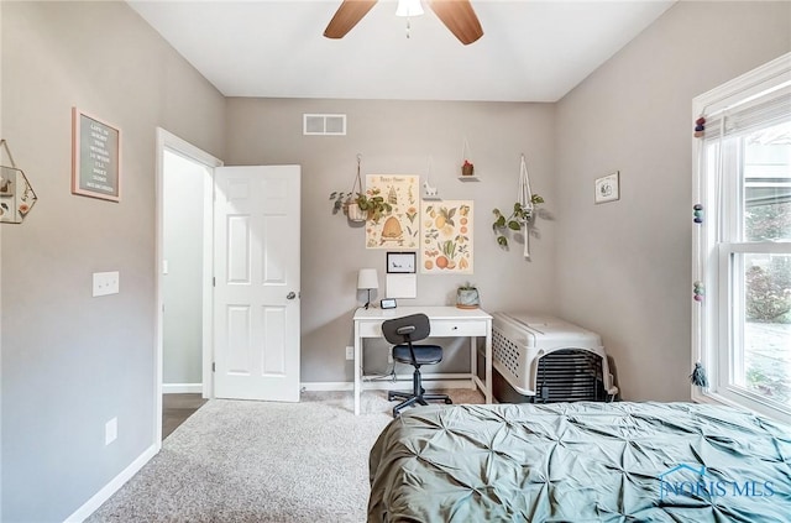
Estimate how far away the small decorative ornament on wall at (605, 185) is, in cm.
236.7
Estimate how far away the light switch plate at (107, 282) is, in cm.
170.1
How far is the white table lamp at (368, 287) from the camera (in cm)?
284.8
